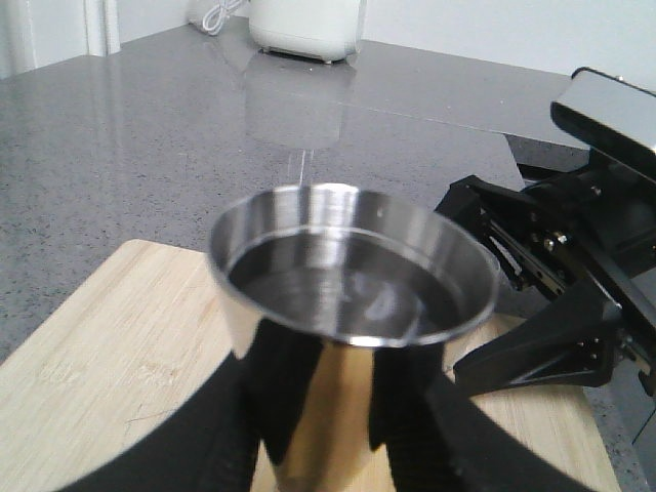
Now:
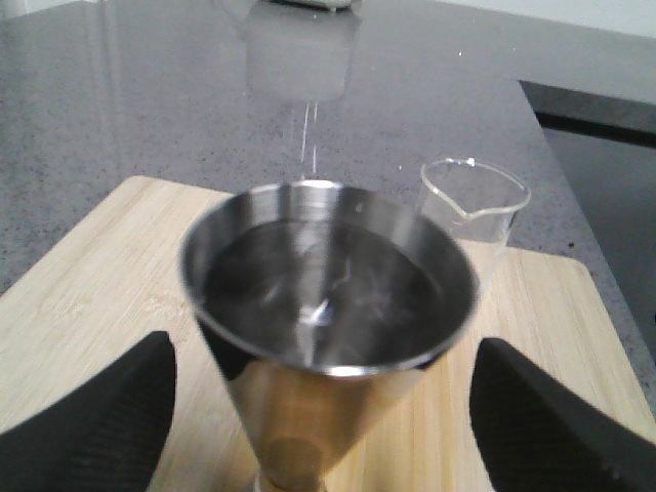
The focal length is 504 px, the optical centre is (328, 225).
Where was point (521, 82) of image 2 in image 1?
[507, 136]
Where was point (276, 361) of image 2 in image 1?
moved
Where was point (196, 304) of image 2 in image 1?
moved
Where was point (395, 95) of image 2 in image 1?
[385, 151]
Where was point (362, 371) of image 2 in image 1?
moved
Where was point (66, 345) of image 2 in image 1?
[61, 415]
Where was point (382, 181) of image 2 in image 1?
hidden
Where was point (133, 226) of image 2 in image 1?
[129, 291]
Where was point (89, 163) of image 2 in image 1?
[90, 223]
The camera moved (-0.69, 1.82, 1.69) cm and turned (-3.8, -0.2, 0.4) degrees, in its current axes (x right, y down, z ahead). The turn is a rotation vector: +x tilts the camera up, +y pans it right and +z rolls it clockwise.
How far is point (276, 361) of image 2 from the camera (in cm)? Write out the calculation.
Same point in image 1: it moved, so can't triangulate
Depth: about 7.0 cm
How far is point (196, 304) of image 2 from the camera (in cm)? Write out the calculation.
Same point in image 1: it moved, so can't triangulate
Depth: about 7.6 cm
